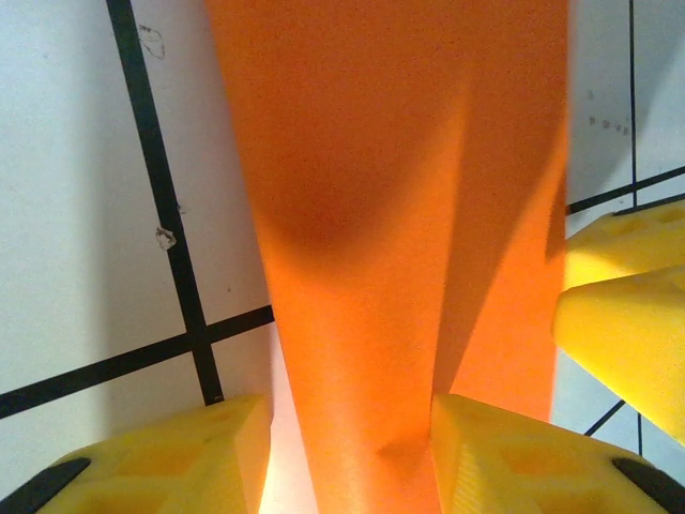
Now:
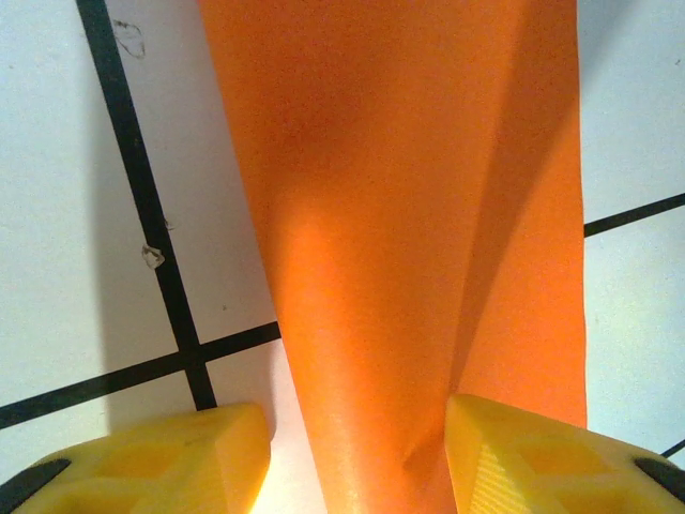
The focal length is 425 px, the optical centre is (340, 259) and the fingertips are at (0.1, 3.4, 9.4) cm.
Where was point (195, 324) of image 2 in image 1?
[202, 307]
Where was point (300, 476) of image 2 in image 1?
[297, 460]
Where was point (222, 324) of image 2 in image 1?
[227, 306]
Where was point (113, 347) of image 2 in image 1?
[122, 330]
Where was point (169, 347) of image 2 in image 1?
[177, 329]
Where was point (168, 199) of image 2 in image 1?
[182, 186]
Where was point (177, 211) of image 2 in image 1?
[189, 198]
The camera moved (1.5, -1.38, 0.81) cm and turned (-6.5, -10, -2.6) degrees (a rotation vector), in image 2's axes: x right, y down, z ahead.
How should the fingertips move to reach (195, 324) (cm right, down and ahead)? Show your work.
Same point in image 1: (202, 307)
Lens distortion: small
Without the rotation = (202, 307) rotated by (6.5, 10, 2.6) degrees = (280, 253)
Disparity in x = 280 - 195 = 85 px
Pixels from centre = 280 - 340 = -60 px
Depth = (focal length × move right - pixels from centre × move ahead) / disparity = (425 × 1.5 - (-60) × 0.81) / 85 = (637.5 - (-48.6)) / 85 = 686.1 / 85 = 8.1 cm
Right of the camera = (x - centre x) × depth / focal length = (195 - 340) × 8.1 / 425 = -2.8 cm
Down from the camera = (y - centre y) × depth / focal length = (324 - 259) × 8.1 / 425 = 1.2 cm
From the fingertips = (right, down, depth) - fingertips = (-2.8, 1.2, 8.1) - (0.1, 3.4, 9.4) = (-2.9, -2.2, -1.3) cm
If I closed now, would that point be between the fingertips? no
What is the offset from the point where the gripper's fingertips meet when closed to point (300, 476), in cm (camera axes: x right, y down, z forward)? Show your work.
Same point in image 1: (297, 460)
Lens distortion: small
Without the rotation = (297, 460) rotated by (6.5, 10, 2.6) degrees = (364, 403)
Disparity in y = 403 - 476 = -73 px
Pixels from centre = 403 - 259 = 144 px
Depth = (focal length × move down - pixels from centre × move ahead) / disparity = (425 × (-1.38) - 144 × 0.81) / (-73) = (-586.5 - 116.64) / (-73) = -703.14 / (-73) = 9.6 cm
Right of the camera = (x - centre x) × depth / focal length = (300 - 340) × 9.6 / 425 = -0.9 cm
Down from the camera = (y - centre y) × depth / focal length = (476 - 259) × 9.6 / 425 = 4.9 cm
From the fingertips = (right, down, depth) - fingertips = (-0.9, 4.9, 9.6) - (0.1, 3.4, 9.4) = (-1.0, 1.5, 0.2) cm
If I closed now, would that point be between the fingertips? maybe
